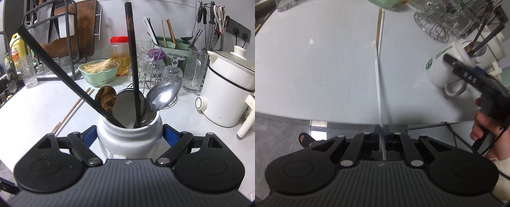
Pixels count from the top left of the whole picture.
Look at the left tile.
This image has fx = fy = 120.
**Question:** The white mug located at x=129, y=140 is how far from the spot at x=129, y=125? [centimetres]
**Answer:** 2.4 centimeters.

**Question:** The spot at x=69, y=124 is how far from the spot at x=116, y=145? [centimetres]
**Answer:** 21.8 centimeters.

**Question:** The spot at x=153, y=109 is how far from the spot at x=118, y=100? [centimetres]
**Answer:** 3.8 centimeters.

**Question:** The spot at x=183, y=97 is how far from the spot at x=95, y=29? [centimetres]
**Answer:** 46.3 centimeters.

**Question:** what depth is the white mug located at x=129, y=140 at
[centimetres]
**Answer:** 10.1 centimeters.

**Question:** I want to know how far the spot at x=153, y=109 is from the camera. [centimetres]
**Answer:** 12.1 centimeters.

